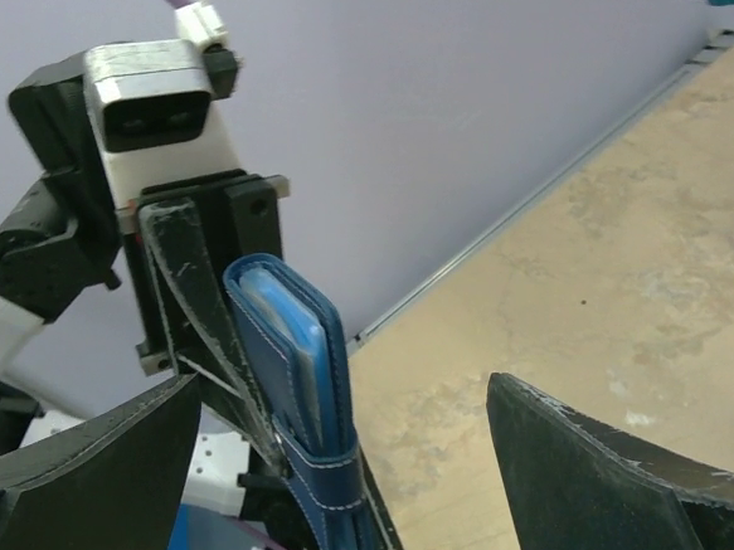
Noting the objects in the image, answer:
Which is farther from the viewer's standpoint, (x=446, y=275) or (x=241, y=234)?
(x=446, y=275)

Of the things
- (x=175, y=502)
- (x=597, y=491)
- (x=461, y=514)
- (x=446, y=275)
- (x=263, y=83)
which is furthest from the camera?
(x=446, y=275)

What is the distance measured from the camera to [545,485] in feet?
0.348

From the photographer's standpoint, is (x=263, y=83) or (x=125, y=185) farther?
(x=263, y=83)

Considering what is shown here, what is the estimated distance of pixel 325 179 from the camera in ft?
2.366

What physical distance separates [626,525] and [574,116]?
31.74 inches

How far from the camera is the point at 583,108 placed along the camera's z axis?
79.2cm

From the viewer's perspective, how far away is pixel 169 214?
8.66 inches

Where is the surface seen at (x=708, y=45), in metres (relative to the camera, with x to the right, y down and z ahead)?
(0.476, -0.320, 0.783)

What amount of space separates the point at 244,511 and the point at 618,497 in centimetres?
48.2

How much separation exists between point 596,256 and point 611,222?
0.168ft

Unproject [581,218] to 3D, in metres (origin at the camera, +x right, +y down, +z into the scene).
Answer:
(0.262, -0.069, 0.682)

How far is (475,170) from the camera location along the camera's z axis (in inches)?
30.89

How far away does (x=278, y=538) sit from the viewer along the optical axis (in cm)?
51.4

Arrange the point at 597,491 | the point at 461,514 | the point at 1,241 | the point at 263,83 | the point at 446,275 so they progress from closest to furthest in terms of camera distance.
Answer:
the point at 597,491 → the point at 1,241 → the point at 461,514 → the point at 263,83 → the point at 446,275

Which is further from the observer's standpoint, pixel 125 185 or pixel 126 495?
pixel 125 185

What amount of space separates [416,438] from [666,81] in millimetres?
610

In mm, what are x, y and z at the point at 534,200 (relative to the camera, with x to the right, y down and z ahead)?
(234, -104, 779)

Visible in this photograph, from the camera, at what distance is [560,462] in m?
0.099

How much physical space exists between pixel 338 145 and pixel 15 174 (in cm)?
37.8

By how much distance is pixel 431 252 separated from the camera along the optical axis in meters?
0.822

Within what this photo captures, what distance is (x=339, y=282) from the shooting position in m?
0.799

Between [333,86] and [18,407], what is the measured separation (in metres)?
0.482
